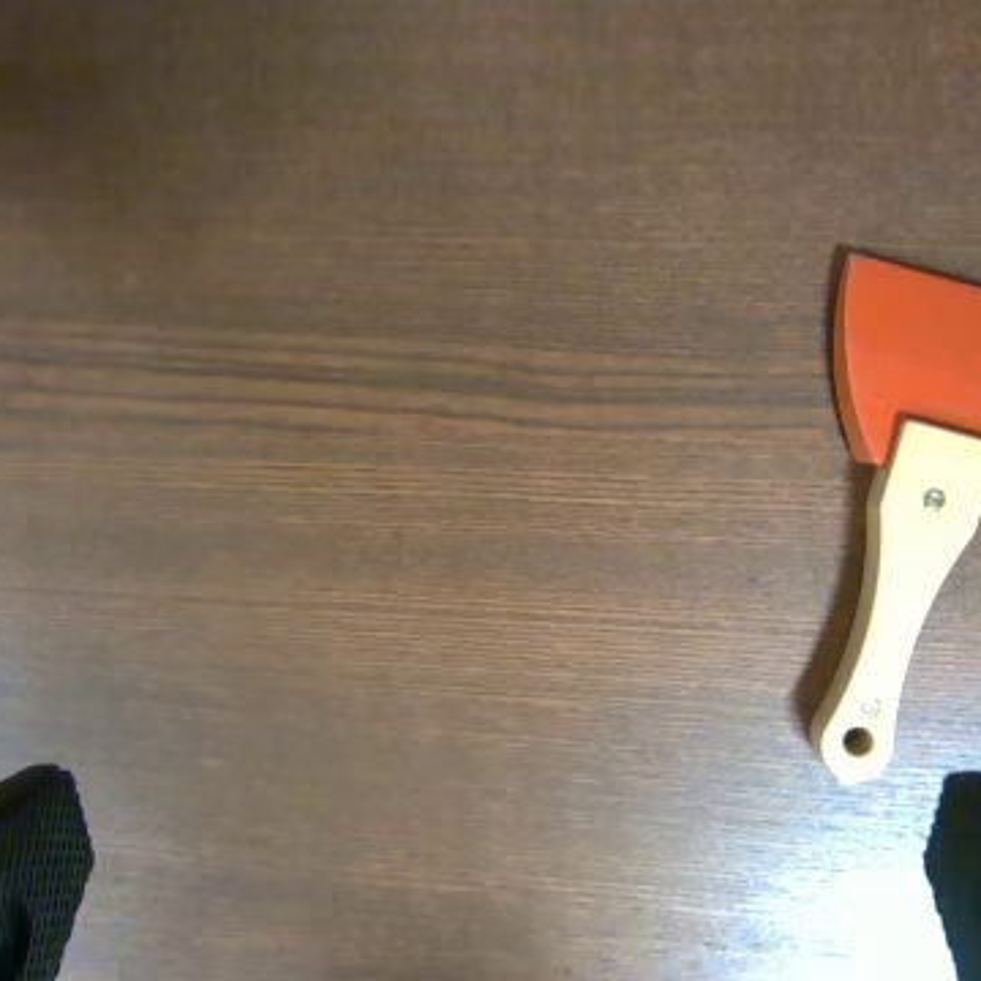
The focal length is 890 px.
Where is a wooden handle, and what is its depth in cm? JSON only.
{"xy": [933, 486], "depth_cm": 30.5}
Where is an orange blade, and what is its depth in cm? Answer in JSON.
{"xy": [971, 358], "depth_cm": 30.9}
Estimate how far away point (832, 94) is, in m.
0.318
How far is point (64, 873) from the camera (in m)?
0.092
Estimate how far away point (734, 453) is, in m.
0.325
